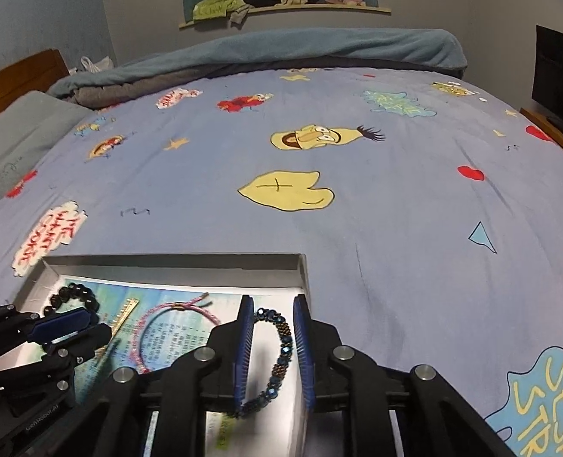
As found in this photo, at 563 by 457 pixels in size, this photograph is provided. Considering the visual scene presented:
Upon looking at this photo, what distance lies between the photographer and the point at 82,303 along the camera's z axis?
19.4cm

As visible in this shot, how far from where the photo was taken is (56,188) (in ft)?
1.305

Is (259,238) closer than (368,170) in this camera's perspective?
Yes

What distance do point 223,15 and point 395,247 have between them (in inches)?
81.74

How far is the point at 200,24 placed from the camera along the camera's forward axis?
5.029 feet

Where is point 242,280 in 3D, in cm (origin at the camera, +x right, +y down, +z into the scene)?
(-2.7, 3.6, 18.0)

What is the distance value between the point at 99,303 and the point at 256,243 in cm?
15.5

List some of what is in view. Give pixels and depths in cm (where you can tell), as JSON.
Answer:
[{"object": "folded blanket", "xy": [274, 53], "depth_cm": 80.1}, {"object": "blue bead bracelet", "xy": [281, 358]}]

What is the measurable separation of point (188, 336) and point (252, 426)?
3.01 inches

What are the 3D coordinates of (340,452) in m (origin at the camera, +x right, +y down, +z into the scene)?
(0.032, 0.116, 0.098)

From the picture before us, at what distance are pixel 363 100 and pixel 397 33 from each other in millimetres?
588

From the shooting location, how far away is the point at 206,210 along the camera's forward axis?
0.266 m

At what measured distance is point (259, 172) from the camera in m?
0.306

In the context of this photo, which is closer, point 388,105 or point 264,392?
point 264,392

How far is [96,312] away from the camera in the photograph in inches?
7.18

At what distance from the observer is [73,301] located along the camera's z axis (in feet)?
0.642

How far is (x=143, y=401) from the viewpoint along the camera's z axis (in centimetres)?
5.8

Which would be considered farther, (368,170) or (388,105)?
(388,105)
